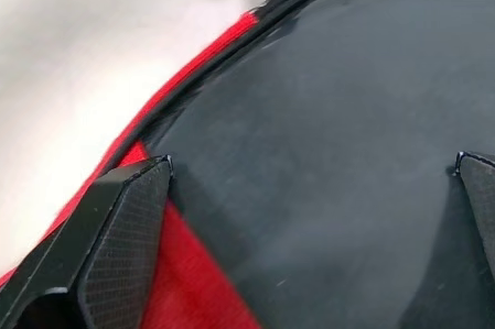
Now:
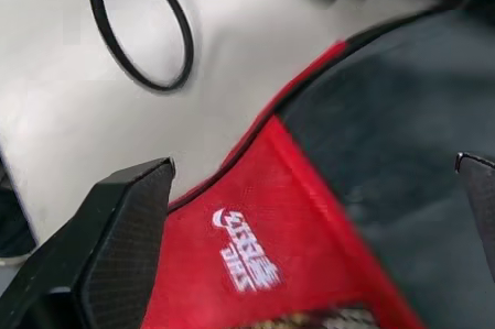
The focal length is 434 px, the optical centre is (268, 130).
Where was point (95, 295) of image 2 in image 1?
on the gripper
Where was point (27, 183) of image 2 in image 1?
out of view
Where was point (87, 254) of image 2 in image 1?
on the gripper
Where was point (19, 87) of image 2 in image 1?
out of view
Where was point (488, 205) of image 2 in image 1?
on the gripper
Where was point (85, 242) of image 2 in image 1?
on the gripper
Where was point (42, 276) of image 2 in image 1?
on the gripper
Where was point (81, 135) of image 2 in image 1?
out of view
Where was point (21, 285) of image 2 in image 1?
on the gripper
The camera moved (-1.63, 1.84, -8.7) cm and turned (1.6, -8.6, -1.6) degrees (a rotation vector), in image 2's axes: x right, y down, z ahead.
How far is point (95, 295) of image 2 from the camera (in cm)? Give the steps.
In image 1: it moves with the camera, so can't triangulate
Depth by eye ~ 6.2 cm
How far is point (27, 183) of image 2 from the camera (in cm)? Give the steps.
In image 1: out of view, so can't triangulate
Depth by eye ~ 23.6 cm
